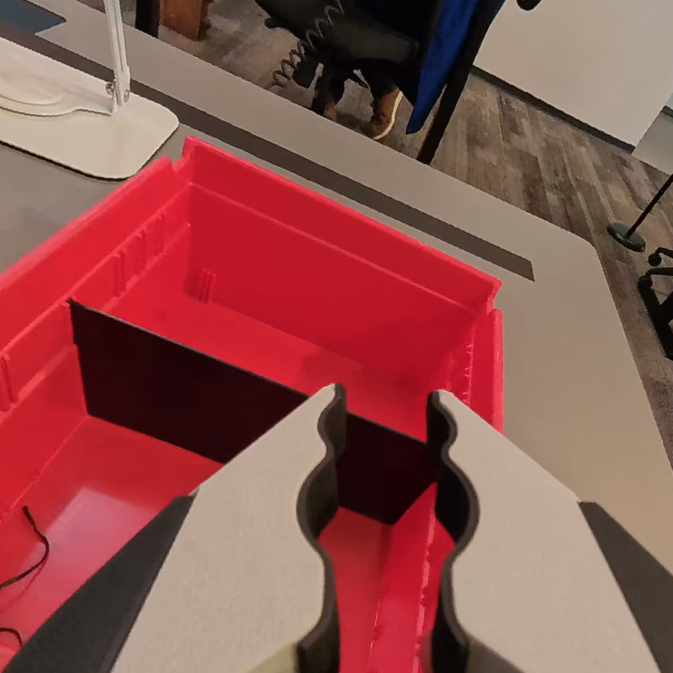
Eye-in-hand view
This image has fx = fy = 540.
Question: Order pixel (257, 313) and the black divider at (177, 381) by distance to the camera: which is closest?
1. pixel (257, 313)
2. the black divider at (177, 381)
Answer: 2

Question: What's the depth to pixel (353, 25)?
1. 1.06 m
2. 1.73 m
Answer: 2

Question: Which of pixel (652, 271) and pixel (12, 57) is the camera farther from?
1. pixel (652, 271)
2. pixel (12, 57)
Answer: 1

